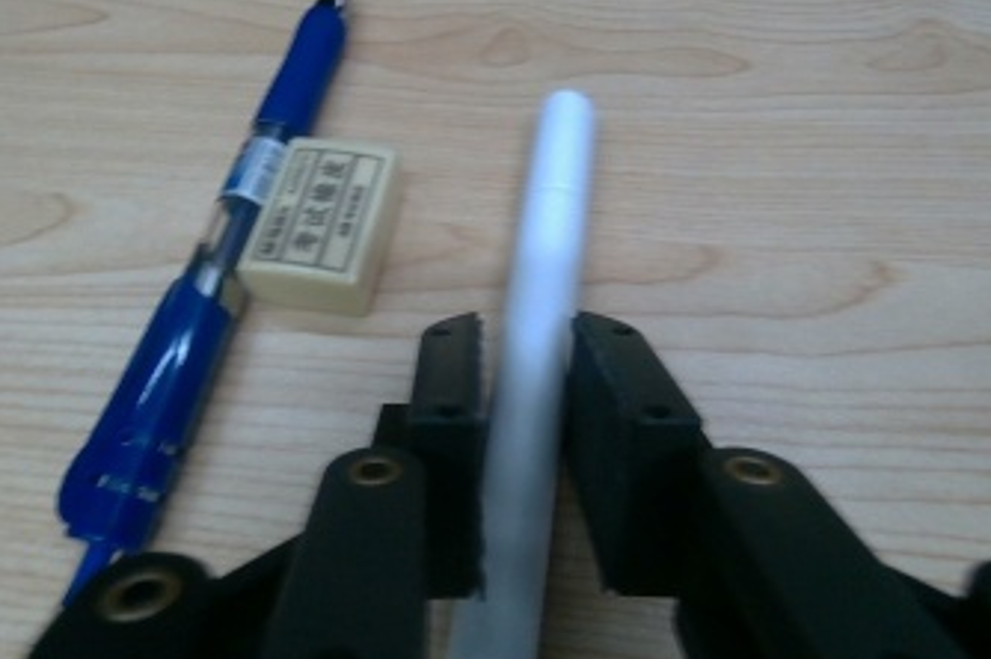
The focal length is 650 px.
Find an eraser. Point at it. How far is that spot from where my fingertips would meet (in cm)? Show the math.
Where the fingertips would meet: pixel (512, 381), depth ≈ 11.2 cm
Eraser: pixel (324, 224), depth ≈ 11.7 cm
Forward = object depth - fingertip depth = 11.7 - 11.2 = 0.5 cm
Right of the fingertips ≈ -3.4 cm
Down from the fingertips ≈ -2.8 cm
Straight-line distance = sqrt(forward^2 + right^2 + down^2) = sqrt(0.5^2 + (-3.4)^2 + (-2.8)^2) = 4.4 cm
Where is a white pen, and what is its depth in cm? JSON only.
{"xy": [547, 256], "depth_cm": 10.2}
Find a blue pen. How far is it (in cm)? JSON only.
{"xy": [200, 301], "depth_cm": 11.4}
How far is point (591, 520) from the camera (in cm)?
8.4
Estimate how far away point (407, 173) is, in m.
0.140
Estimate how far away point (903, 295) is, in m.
0.123
